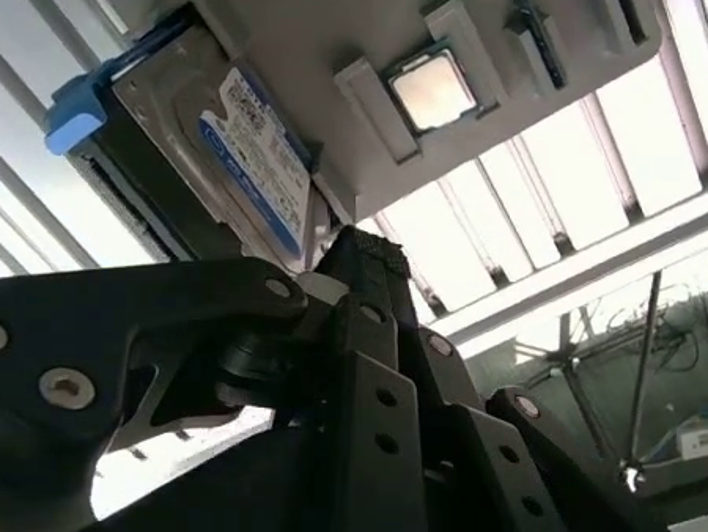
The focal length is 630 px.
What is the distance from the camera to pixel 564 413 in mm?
1476

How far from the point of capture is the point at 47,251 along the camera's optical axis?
0.357 metres

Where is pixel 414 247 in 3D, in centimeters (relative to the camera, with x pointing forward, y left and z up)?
(35.9, -3.4, 1.0)

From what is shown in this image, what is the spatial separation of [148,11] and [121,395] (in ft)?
0.853

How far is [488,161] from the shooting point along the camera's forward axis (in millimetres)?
335

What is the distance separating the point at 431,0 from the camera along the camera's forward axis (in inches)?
11.35

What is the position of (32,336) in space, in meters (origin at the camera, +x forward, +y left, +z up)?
(0.075, 0.040, -0.009)

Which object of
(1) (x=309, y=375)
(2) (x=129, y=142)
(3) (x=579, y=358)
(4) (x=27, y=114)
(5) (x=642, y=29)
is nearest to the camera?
(1) (x=309, y=375)

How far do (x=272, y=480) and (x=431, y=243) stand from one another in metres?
0.289

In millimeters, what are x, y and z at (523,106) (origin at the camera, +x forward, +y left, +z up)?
(311, -82, 77)

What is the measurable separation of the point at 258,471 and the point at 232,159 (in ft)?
0.487

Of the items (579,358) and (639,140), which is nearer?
(639,140)

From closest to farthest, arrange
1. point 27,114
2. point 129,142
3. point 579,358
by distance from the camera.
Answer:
point 129,142, point 27,114, point 579,358

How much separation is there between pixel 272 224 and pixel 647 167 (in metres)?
0.222

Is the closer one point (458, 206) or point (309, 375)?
point (309, 375)

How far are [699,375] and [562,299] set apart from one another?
1.279 meters

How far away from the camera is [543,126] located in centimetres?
32.7

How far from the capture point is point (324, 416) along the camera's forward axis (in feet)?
0.294

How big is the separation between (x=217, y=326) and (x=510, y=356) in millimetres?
1383

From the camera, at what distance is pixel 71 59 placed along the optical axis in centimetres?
30.6

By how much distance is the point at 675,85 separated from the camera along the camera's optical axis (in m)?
0.321

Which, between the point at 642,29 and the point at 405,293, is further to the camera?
the point at 642,29

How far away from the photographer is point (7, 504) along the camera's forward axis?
6.4 centimetres
